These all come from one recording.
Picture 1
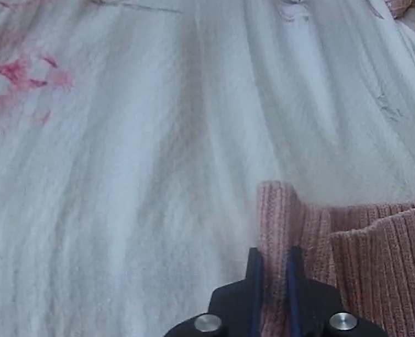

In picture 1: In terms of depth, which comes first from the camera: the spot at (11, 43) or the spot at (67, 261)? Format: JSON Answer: {"result": "spot at (67, 261)"}
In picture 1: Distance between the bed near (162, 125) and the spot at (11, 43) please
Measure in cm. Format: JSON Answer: {"result_cm": 11.2}
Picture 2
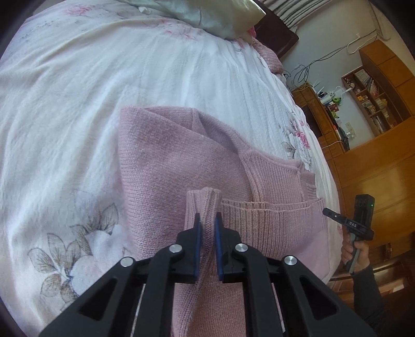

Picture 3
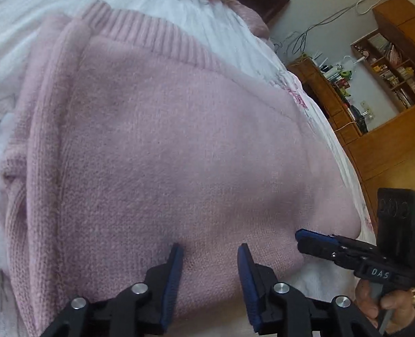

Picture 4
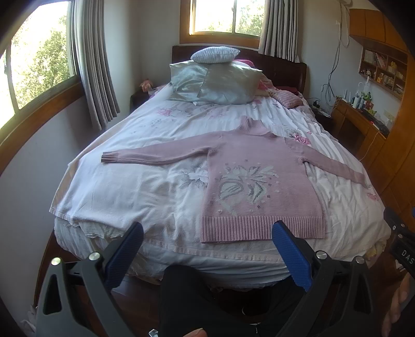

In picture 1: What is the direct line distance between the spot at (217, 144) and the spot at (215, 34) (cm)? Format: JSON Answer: {"result_cm": 11.0}
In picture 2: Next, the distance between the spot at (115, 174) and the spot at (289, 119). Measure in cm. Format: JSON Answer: {"result_cm": 54.6}
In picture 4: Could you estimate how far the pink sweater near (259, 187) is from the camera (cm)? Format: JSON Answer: {"result_cm": 55.1}
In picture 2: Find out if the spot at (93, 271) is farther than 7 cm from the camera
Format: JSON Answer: {"result": true}
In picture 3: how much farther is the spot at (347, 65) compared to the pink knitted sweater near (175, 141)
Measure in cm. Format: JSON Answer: {"result_cm": 188.2}
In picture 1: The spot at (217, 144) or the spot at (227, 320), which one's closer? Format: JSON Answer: {"result": "spot at (227, 320)"}
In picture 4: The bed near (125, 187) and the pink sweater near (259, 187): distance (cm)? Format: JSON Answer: {"result_cm": 47.4}
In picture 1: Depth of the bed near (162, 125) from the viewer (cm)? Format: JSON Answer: {"result_cm": 18.3}
